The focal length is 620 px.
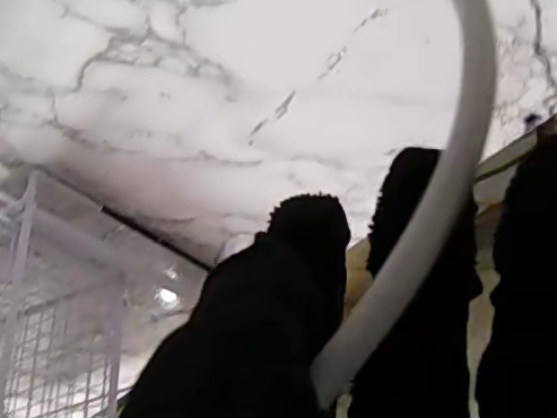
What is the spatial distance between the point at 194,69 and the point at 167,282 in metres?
0.20

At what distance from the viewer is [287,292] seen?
0.297 ft

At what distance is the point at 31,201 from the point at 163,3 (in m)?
0.15

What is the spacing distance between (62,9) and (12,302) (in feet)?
0.51

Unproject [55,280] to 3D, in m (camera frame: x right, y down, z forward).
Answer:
(-0.150, 0.051, 0.457)

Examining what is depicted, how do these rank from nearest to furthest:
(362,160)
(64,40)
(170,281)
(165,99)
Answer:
1. (64,40)
2. (165,99)
3. (362,160)
4. (170,281)

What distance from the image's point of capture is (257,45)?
325mm

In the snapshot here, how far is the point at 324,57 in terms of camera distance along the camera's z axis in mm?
332

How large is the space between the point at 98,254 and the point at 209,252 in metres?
0.09

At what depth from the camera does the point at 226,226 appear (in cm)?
46.0

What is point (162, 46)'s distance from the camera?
324 millimetres

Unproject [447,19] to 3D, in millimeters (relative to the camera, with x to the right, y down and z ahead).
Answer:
(87, -97, 313)

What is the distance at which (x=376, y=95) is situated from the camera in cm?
35.7

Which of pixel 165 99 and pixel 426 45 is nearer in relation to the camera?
pixel 426 45

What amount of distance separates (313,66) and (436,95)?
0.08 m

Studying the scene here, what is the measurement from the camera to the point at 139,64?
0.33m

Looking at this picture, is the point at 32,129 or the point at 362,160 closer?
the point at 32,129

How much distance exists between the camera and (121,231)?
45.0cm

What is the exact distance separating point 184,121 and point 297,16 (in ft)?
0.31

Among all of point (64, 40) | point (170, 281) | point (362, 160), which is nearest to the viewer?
point (64, 40)

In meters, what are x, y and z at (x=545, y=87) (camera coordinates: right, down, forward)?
(0.159, -0.073, 0.353)

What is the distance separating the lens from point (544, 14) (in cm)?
30.9
